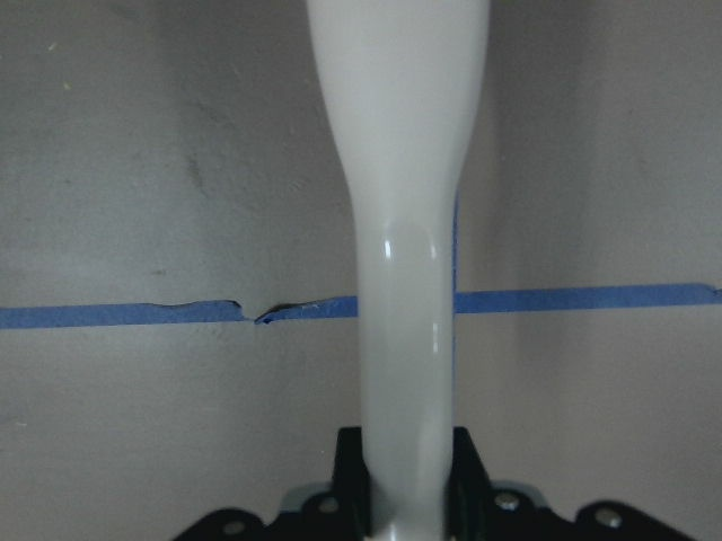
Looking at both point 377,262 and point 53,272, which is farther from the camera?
point 53,272

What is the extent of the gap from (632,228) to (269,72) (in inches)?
5.78

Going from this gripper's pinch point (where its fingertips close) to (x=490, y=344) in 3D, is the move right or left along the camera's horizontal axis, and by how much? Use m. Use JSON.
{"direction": "right", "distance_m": 0.042}

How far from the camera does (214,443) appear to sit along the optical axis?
0.249 metres

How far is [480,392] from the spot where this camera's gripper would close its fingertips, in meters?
0.082

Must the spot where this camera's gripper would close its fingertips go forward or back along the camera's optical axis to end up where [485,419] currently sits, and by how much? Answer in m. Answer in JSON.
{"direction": "forward", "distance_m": 0.078}

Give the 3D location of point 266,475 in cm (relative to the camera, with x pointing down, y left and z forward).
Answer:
(9.9, 4.7, 25.5)

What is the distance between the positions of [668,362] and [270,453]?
0.183m

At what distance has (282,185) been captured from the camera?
0.649ft

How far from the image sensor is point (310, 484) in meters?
0.257

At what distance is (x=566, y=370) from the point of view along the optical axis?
227mm

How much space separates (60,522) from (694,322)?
321 mm

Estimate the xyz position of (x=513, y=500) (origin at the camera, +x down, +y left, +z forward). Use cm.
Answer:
(4.9, -3.2, 11.2)

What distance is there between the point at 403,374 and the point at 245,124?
11.1 cm

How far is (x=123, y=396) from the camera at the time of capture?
0.239 metres

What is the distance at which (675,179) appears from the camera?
0.192m

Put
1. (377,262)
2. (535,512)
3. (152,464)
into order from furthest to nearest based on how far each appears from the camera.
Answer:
(152,464)
(377,262)
(535,512)

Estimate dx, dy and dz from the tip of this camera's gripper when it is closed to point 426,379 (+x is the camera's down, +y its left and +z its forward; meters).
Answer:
(-0.031, -0.004, -0.029)

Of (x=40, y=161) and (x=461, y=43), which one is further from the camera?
(x=40, y=161)

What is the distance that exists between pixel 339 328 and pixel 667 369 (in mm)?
142

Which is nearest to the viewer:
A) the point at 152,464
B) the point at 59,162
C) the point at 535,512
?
the point at 535,512

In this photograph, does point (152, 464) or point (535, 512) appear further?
point (152, 464)

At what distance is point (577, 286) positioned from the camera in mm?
211

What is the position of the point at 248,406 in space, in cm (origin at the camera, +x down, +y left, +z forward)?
(6.1, 5.2, 23.9)

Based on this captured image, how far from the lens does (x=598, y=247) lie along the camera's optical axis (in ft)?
0.669

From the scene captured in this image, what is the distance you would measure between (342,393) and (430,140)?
0.143 metres

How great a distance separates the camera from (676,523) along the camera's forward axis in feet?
0.856
